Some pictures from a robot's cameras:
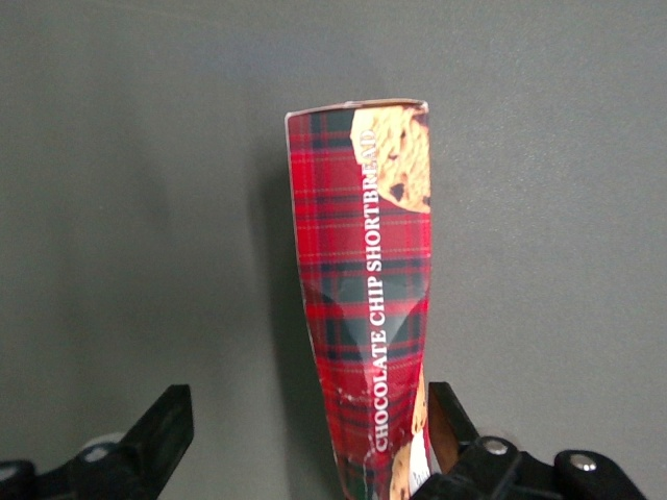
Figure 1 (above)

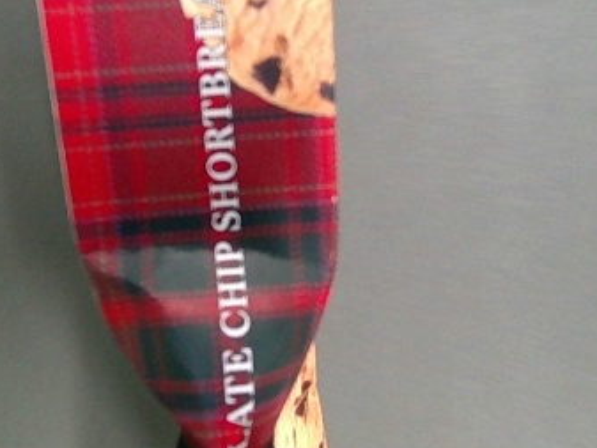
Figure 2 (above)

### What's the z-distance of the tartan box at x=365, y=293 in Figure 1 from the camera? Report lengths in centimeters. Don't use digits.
Twelve centimetres.

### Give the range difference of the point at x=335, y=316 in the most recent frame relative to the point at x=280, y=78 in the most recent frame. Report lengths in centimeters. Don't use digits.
Thirteen centimetres.

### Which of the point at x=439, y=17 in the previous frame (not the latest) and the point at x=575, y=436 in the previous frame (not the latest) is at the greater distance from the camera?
The point at x=575, y=436 in the previous frame (not the latest).

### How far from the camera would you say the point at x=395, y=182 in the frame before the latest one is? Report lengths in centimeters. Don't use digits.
Eleven centimetres.

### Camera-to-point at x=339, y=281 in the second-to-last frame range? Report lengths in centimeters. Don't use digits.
Twelve centimetres.

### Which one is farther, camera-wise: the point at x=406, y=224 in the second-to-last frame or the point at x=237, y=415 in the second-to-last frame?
The point at x=237, y=415 in the second-to-last frame.

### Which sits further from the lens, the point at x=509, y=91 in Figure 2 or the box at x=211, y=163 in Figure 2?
The point at x=509, y=91 in Figure 2.

